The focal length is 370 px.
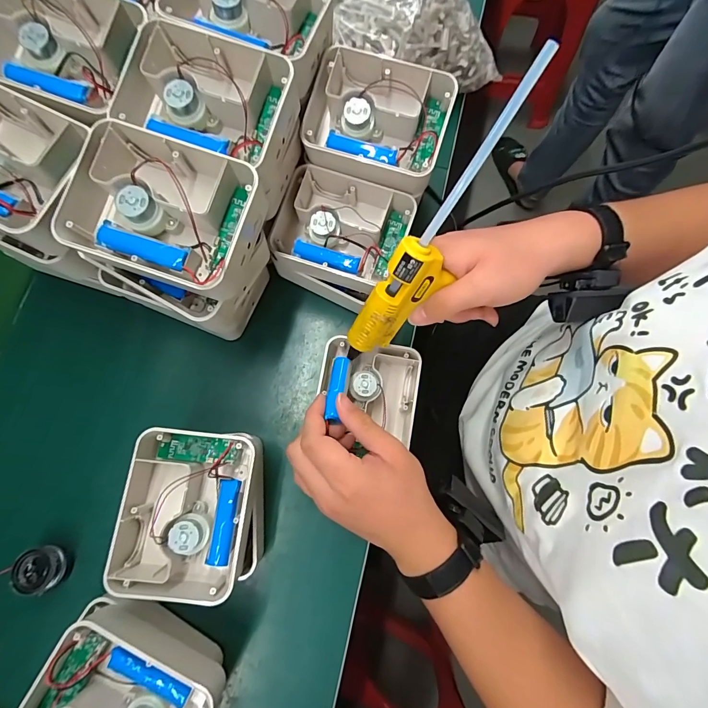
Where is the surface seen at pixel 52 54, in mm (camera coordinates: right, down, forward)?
(-249, -247, 307)

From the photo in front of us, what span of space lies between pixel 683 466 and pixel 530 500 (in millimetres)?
138

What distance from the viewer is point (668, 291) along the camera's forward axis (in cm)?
26.3

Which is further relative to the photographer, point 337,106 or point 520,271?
point 337,106

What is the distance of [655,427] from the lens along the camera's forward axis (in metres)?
0.239

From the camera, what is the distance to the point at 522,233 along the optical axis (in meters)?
0.306

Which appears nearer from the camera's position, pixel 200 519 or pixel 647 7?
pixel 200 519

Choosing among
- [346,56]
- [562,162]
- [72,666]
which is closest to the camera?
[72,666]

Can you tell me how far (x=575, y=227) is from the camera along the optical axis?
305mm

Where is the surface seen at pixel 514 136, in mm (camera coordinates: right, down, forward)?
(612, -830, 1418)

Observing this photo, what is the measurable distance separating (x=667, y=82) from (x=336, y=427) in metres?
0.768

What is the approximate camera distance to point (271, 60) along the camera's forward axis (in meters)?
0.293

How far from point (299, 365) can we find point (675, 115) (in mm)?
791

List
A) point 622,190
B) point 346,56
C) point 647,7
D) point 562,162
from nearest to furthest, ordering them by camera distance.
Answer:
point 346,56
point 647,7
point 622,190
point 562,162

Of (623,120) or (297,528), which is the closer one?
(297,528)

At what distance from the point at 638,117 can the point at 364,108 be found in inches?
27.41

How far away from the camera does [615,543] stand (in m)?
0.228

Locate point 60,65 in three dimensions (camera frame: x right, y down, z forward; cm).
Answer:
(-24.5, -24.0, 31.0)

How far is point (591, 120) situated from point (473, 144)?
2.015 ft

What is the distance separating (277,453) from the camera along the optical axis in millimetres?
392

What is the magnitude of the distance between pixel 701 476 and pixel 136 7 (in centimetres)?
51.1

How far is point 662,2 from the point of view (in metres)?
0.669

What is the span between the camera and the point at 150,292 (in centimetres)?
29.7
